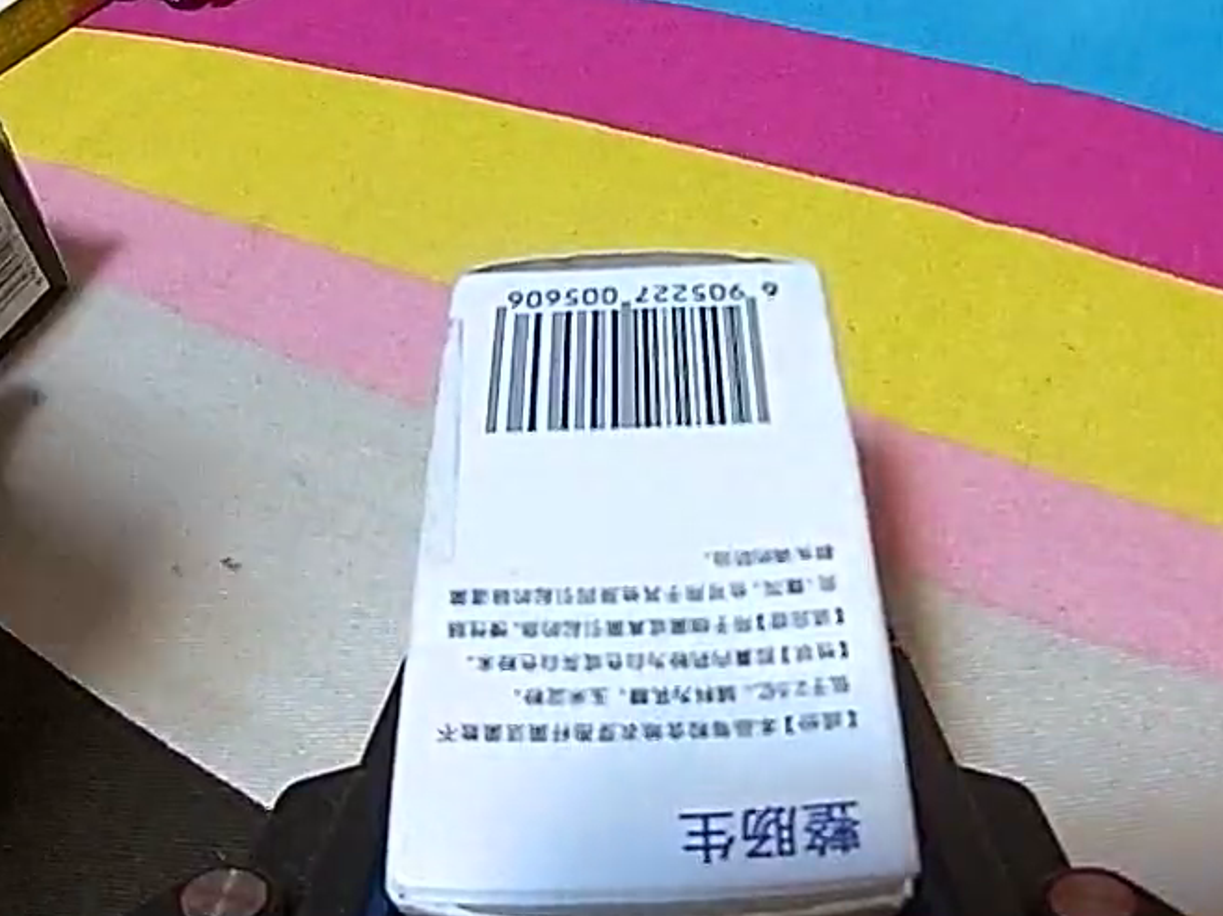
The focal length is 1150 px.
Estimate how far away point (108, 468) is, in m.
0.150
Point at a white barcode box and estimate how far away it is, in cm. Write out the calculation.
Position in the image: (650, 585)
Edge pixels: (408, 638), (892, 638)
Apparent span = 892 − 408 = 484 px
Real span ≈ 3.9 cm
Depth = focal length × real span / apparent span = 1150 × 3.9 / 484 = 9.3 cm
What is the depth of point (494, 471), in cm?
9.7
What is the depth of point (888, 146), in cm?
17.8
